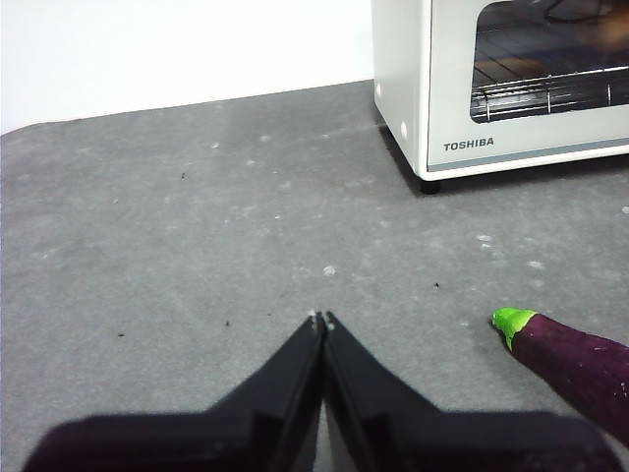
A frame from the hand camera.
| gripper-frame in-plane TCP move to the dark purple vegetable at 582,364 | right by 4.9 inches / down by 2.5 inches |
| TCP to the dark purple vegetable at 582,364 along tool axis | 3.0 inches |
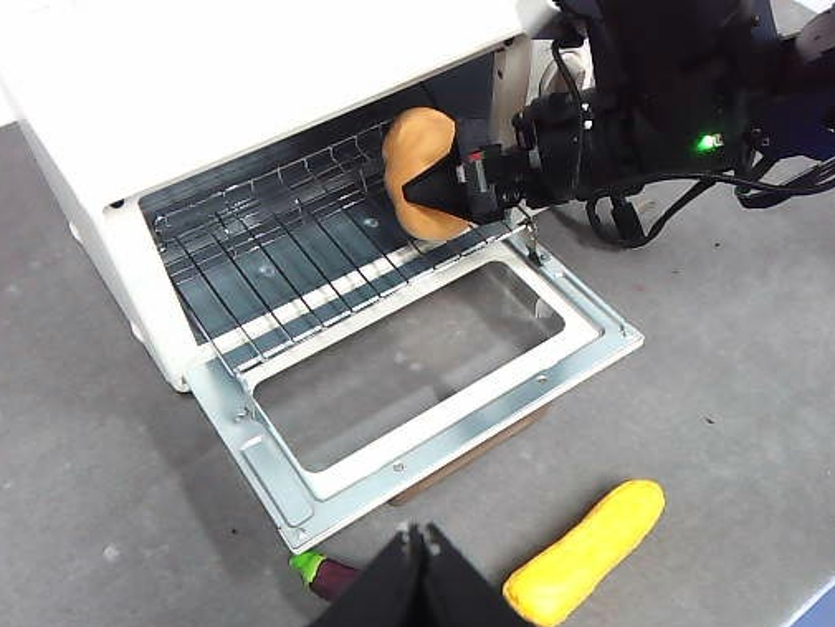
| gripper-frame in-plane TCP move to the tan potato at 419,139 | left by 0.0 inches / up by 2.2 inches |
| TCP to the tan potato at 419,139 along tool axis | 16.4 inches |
